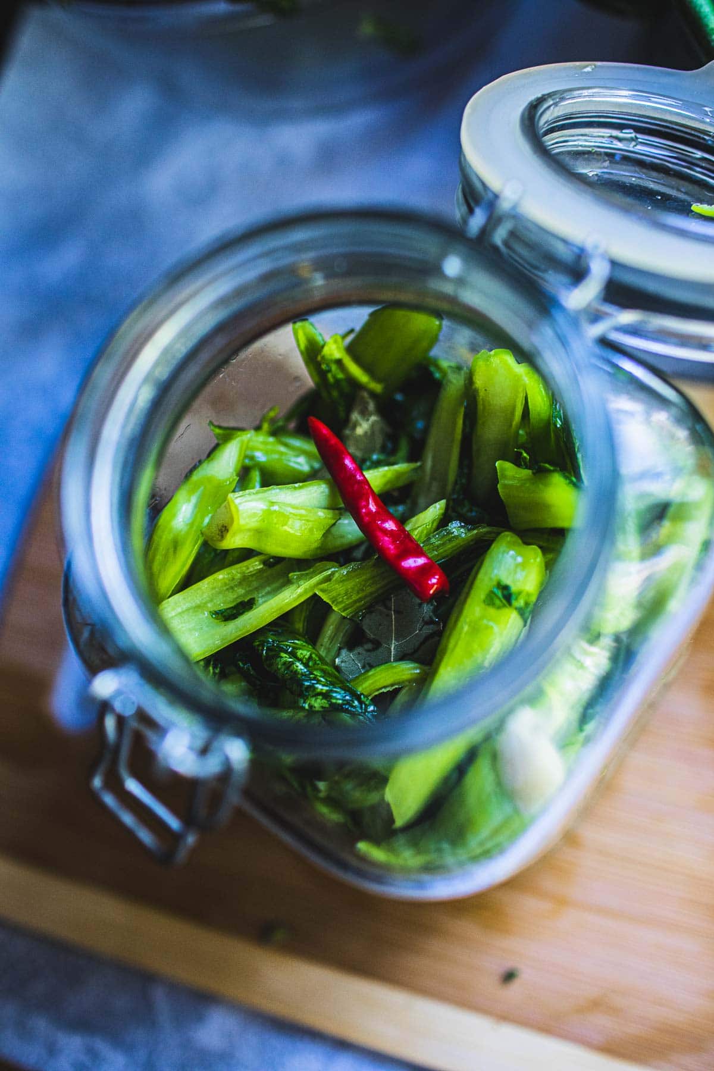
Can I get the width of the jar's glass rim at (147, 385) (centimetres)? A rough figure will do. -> 11
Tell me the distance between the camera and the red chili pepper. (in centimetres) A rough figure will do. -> 27
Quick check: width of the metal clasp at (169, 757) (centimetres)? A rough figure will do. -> 3
